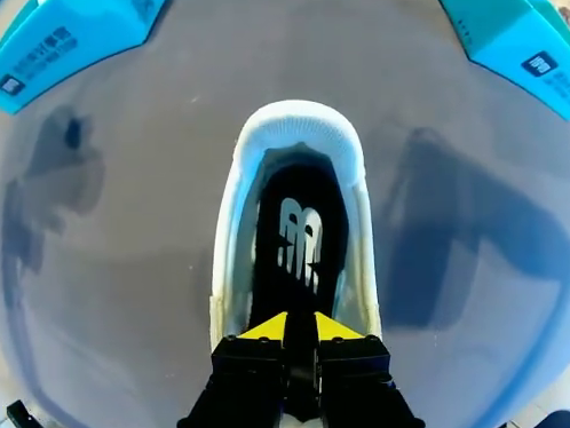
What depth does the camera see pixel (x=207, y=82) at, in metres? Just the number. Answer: 0.193
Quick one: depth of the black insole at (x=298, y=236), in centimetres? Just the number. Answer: 13.8
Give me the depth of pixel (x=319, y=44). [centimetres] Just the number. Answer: 19.6
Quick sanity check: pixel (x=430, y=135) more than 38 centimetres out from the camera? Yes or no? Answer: No
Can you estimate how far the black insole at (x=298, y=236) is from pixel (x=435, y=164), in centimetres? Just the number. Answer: 15.7
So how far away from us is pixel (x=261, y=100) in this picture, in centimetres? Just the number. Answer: 19.3
